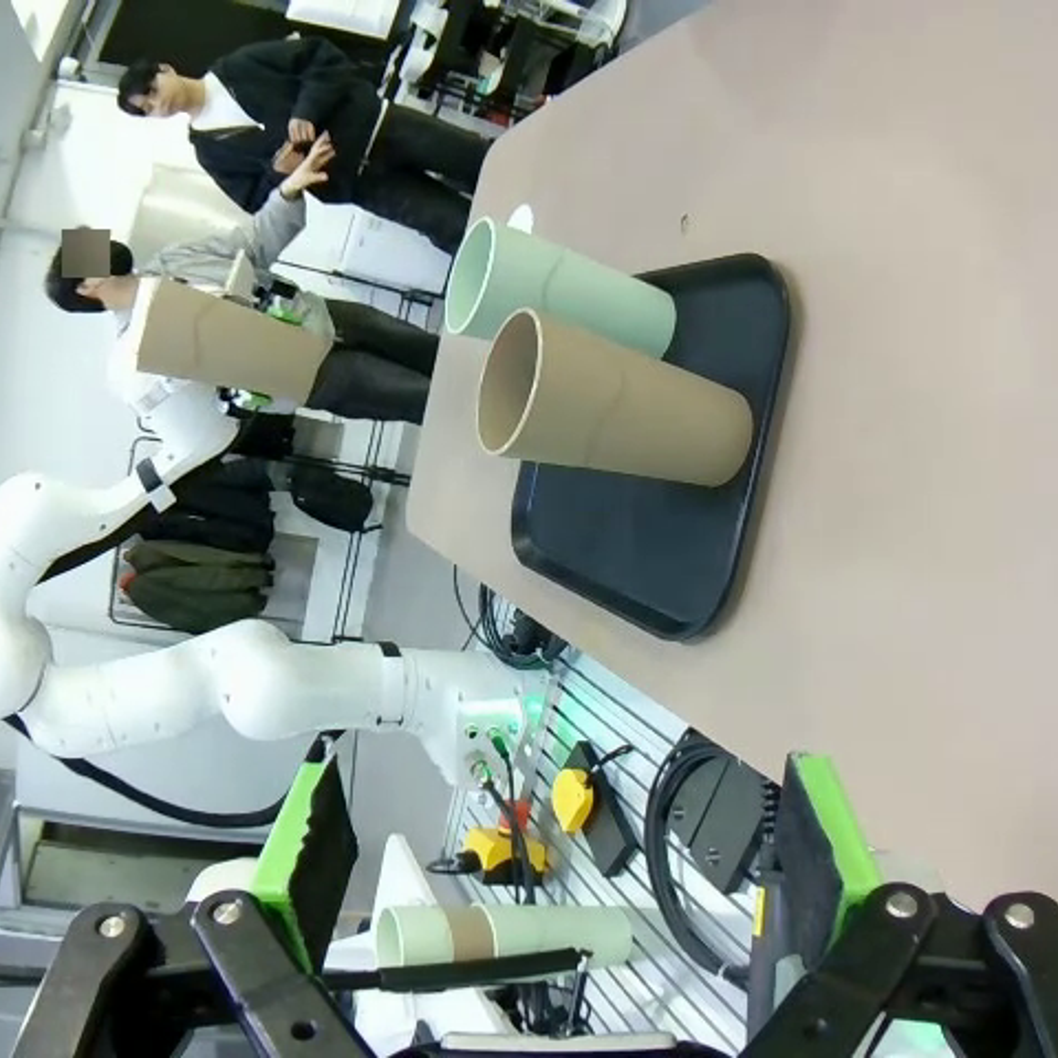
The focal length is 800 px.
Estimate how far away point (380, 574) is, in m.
4.371
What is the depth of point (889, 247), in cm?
40.1
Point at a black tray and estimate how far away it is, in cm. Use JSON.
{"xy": [640, 545], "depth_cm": 59.1}
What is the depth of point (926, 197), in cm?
37.6
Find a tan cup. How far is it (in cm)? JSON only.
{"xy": [567, 397], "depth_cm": 42.2}
